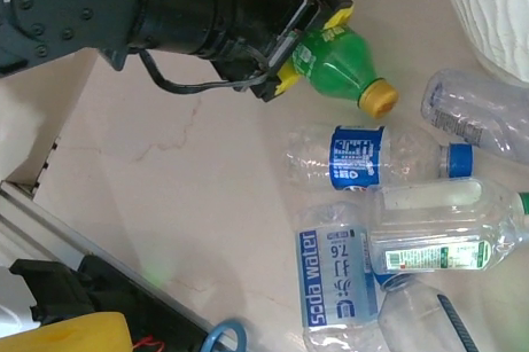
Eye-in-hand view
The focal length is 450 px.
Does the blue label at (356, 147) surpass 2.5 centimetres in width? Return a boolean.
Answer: true
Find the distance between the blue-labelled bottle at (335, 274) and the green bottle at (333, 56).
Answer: about 18 centimetres
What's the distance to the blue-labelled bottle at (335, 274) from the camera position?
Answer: about 35 centimetres
